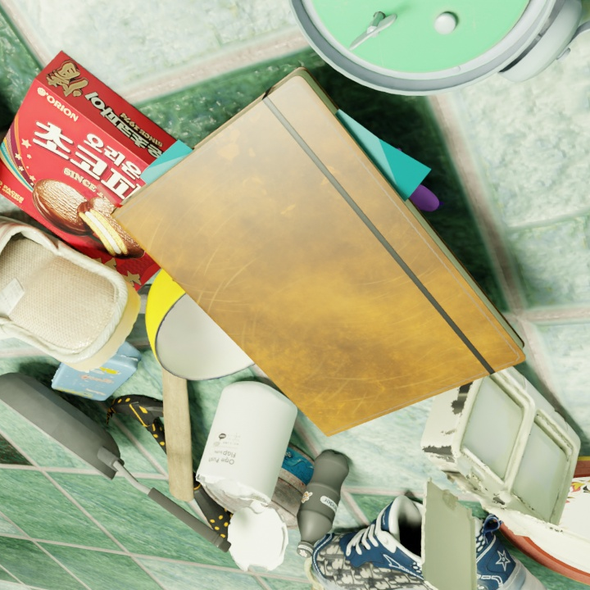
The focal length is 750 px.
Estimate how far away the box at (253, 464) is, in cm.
71.7
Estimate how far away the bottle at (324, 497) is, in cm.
74.8
